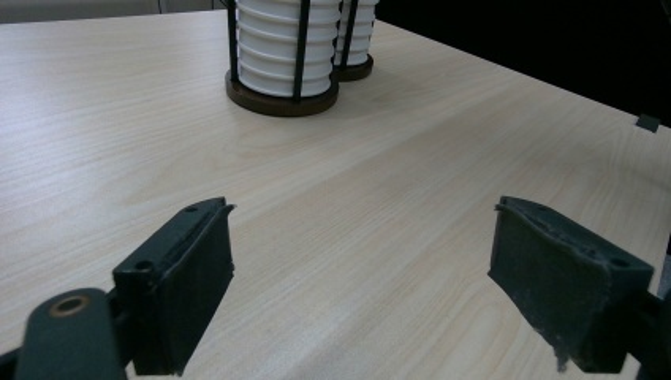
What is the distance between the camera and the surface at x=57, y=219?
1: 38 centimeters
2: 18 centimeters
2
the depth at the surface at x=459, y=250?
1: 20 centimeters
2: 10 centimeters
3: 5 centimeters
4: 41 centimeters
1
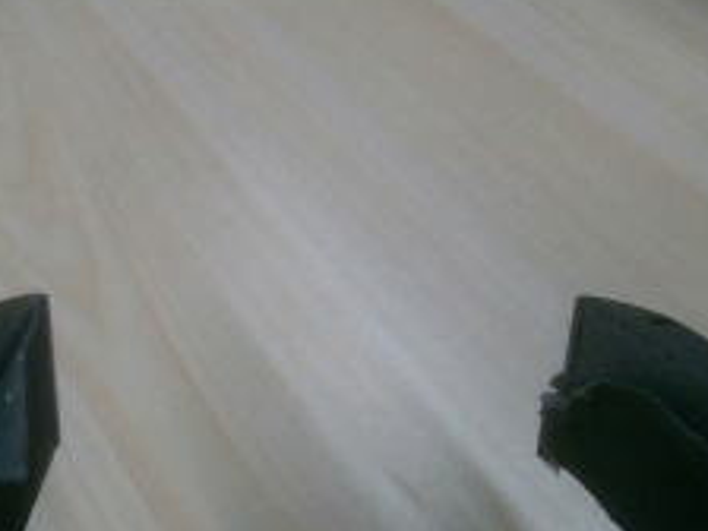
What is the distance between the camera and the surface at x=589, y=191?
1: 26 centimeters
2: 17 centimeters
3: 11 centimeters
2
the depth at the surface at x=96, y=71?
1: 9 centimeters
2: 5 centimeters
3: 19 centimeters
3
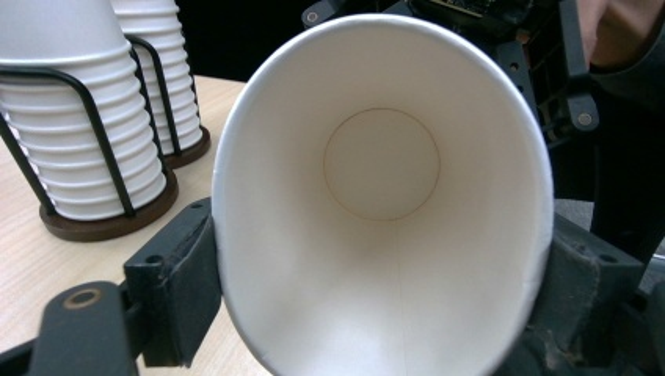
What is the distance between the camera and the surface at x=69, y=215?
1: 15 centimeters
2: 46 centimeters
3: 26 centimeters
3
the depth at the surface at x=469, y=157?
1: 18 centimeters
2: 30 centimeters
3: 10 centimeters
3
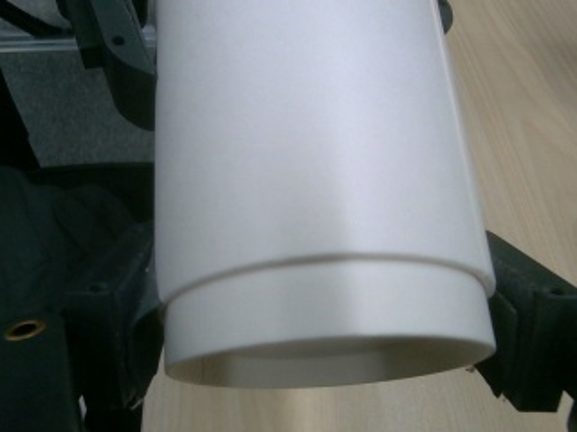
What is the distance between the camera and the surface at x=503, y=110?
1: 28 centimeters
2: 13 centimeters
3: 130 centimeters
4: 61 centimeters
1
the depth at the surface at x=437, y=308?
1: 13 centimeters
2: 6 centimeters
2
